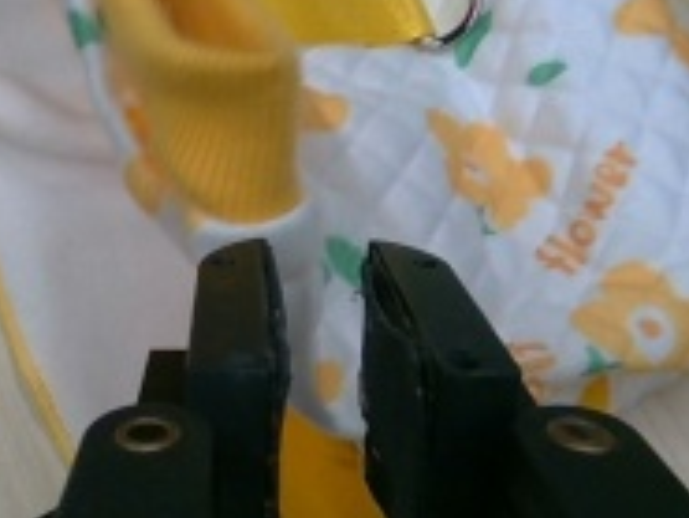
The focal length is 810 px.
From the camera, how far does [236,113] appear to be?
101 millimetres

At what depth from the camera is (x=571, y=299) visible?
0.154 metres

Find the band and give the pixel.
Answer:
(195, 54)

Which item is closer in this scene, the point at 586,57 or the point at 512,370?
the point at 512,370

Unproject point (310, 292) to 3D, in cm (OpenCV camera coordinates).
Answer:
(-0.5, 0.5, 12.2)

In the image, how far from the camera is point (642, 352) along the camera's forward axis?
151mm

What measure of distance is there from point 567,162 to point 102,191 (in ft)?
0.332

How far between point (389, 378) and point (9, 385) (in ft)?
0.359

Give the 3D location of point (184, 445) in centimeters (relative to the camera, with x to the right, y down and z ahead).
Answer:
(-1.4, 1.6, 6.8)

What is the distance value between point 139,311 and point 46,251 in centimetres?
2.6

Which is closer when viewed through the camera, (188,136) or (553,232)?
(188,136)

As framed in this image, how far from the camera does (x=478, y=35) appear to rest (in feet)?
0.600

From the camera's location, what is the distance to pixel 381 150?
0.152 m

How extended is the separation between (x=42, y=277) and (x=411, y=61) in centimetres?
9.4

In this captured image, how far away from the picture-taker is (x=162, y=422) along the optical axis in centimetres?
7.1

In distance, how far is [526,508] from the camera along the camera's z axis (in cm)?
7.1

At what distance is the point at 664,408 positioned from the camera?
18.4 centimetres

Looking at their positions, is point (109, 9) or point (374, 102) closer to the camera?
point (109, 9)
